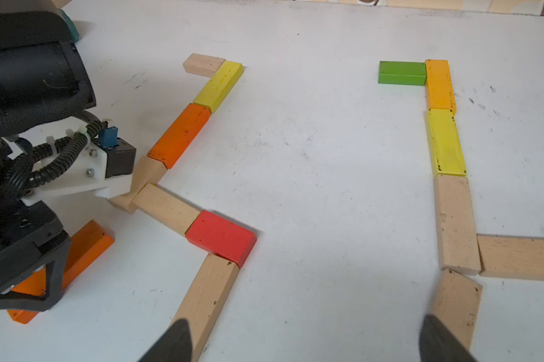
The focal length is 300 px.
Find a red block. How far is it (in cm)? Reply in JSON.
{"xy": [214, 234], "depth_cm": 29.3}
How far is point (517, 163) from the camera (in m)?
0.331
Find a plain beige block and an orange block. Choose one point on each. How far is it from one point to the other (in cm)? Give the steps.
Plain beige block: at (527, 258), depth ~ 26.0 cm
Orange block: at (180, 134), depth ~ 38.1 cm
Offset across the image ~ 35.9 cm
Depth offset = 38.1 - 26.0 = 12.1 cm
Straight-line distance = sqrt(offset across the image**2 + depth offset**2) = sqrt(35.9**2 + 12.1**2) = 37.9 cm
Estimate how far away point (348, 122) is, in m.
0.389
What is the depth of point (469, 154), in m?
0.344
